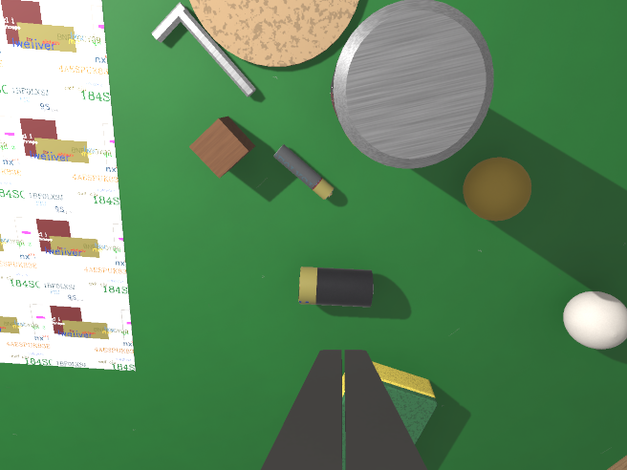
What's farther from the viewpoint: the cube near <222, 146> or the can near <413, 83>? Reply in plain English. It would be the cube.
How far away from the viewer does the battery near <304, 172> sit (mm)? Reply in plain English. About 265 mm.
Work out how far the cube near <222, 146> is from the hex key near <205, 41>. [mm] Reply in plain English. Looks like 63 mm.
So how far away from us is the hex key near <205, 41> in this picture (mm)? Reply in plain English. It's roughly 246 mm from the lens.
Camera-wise, the spot at <273, 226> or the ball near <497, 188>, which is closer? Reply in plain English. the ball near <497, 188>
